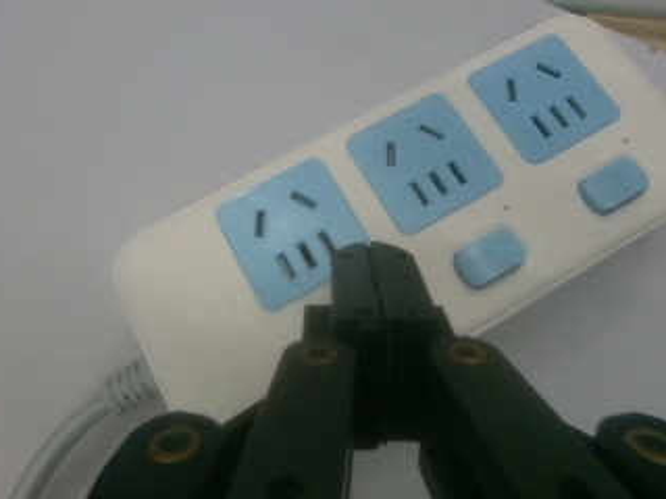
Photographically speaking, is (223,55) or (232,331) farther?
(223,55)

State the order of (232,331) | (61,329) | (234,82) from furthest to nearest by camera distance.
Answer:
(234,82) > (61,329) > (232,331)

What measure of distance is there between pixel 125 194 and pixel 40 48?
0.07 m

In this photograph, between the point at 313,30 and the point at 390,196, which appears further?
the point at 313,30

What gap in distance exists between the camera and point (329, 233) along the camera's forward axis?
0.408 ft

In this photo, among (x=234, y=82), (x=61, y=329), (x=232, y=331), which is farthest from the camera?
(x=234, y=82)

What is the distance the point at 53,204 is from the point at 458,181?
13.9 cm

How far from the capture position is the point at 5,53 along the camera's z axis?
0.18 metres

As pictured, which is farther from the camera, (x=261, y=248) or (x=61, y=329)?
(x=61, y=329)

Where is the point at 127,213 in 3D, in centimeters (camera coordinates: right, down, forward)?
(-7.2, -1.3, 15.8)

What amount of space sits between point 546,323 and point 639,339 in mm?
30

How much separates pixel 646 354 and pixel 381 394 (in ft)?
0.36

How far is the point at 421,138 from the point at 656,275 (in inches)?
3.65

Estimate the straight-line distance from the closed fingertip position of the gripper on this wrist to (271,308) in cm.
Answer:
2.6

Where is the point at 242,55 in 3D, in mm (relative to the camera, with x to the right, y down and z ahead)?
(-35, -75, 174)

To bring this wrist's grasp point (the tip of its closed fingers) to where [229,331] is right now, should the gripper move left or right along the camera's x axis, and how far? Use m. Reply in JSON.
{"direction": "left", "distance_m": 0.035}

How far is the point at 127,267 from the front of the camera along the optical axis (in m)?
0.12

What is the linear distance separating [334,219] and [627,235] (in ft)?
0.26

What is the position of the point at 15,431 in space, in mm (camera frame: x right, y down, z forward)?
(-100, 57, 140)

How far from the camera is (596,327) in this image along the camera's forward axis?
0.477 feet

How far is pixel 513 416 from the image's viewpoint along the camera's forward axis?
57 millimetres

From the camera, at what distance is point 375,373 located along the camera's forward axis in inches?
3.10

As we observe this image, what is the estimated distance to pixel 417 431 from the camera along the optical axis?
8.0cm

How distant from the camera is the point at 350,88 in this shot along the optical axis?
0.556 feet

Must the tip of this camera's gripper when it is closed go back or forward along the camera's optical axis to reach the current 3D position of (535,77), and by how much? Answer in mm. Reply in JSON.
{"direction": "forward", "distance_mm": 23}

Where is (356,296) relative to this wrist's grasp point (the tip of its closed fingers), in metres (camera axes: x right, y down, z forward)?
(-0.003, 0.002, -0.029)

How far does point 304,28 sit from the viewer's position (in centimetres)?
17.7
